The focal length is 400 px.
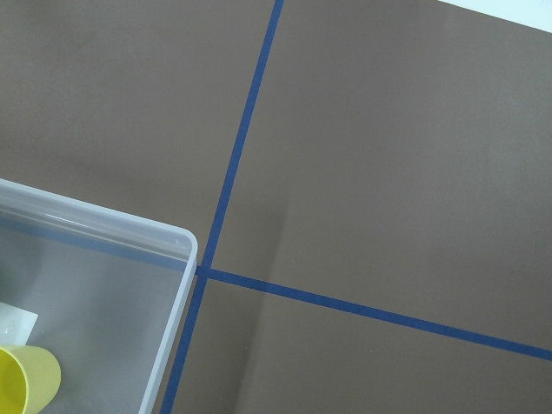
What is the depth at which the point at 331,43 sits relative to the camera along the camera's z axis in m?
0.481

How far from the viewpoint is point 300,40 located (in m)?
0.479

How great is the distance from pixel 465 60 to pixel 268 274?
353mm

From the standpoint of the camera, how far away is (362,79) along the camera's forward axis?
0.474m

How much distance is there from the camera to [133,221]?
0.312 metres

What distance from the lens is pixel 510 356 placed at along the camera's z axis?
0.413m

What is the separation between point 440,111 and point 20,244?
0.473 m

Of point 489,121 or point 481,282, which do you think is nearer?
point 481,282

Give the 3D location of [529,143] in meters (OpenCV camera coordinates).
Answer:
(0.298, -0.075, 0.473)

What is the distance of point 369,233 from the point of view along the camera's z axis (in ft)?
1.412

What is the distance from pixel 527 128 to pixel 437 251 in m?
0.194

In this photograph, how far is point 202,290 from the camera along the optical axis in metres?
0.402

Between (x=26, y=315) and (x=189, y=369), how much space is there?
0.163m

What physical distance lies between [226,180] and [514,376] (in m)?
0.357

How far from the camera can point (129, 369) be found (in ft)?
1.243

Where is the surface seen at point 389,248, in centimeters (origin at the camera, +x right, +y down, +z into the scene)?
(12.0, 4.4, 42.8)

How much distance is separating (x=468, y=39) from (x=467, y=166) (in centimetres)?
16.8

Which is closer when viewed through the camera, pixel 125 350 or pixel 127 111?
pixel 125 350

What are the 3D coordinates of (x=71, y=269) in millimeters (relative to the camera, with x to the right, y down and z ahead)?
(-200, 61, 395)

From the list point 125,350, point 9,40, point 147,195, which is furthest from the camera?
point 9,40

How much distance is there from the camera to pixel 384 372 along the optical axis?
1.306 ft

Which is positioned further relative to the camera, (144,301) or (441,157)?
(441,157)

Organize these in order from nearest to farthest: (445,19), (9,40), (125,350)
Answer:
(125,350) → (9,40) → (445,19)
